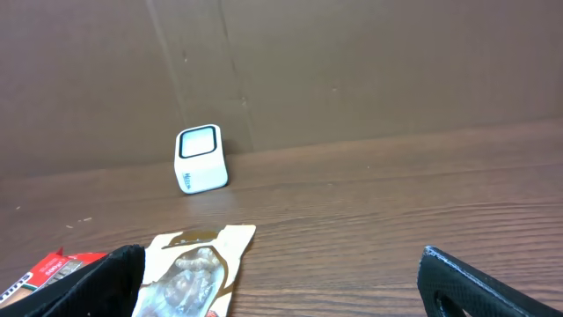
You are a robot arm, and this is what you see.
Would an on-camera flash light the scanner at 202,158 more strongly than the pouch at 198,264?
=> no
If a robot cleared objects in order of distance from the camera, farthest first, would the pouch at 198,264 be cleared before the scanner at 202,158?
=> no
